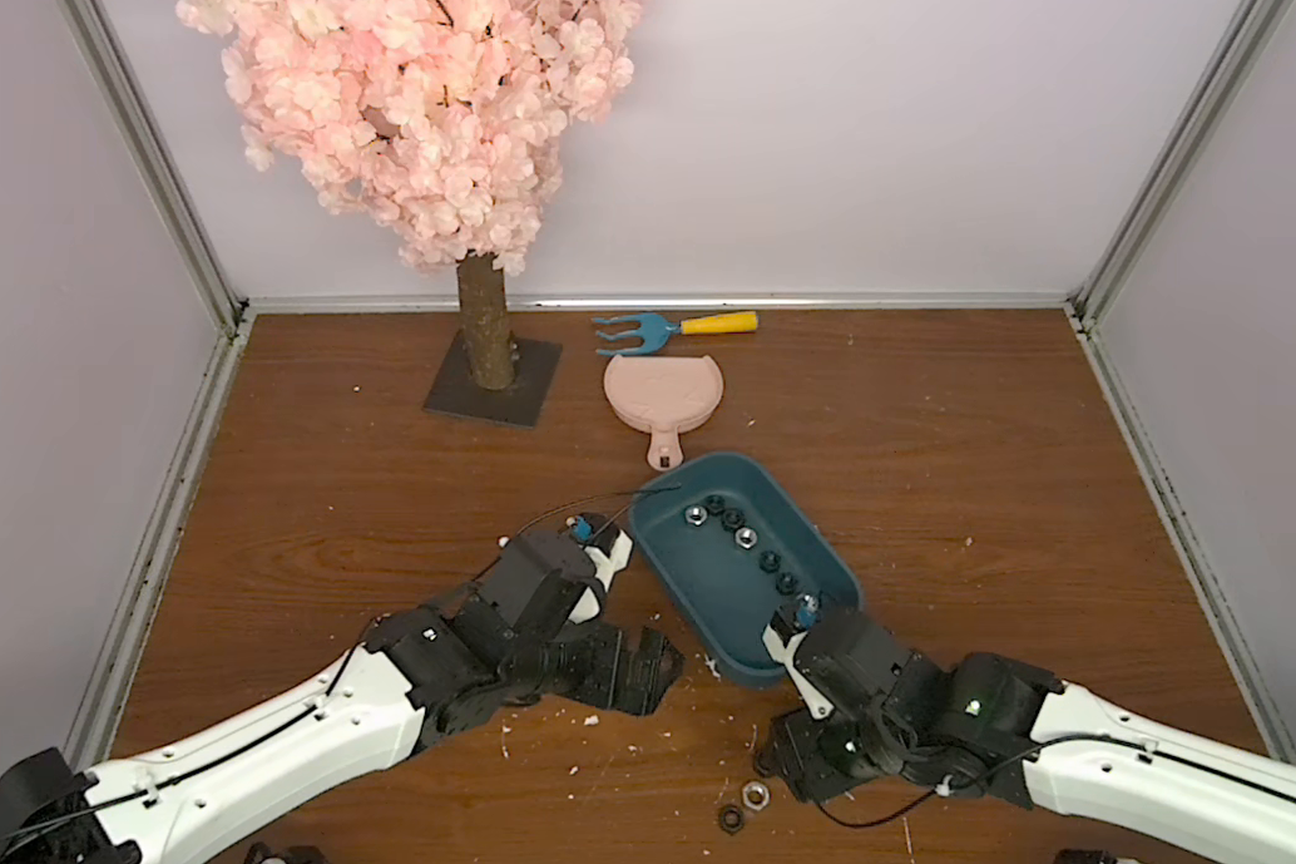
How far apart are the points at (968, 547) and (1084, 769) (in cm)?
50.3
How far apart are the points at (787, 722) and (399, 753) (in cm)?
31.2
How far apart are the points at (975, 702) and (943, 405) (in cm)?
60.8
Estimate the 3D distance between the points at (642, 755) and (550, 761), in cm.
8.7
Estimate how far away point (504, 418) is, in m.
1.124
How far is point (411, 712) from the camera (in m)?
0.548
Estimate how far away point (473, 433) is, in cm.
110.9
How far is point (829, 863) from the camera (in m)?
0.798
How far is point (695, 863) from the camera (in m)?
0.797
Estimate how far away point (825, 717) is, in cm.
71.3
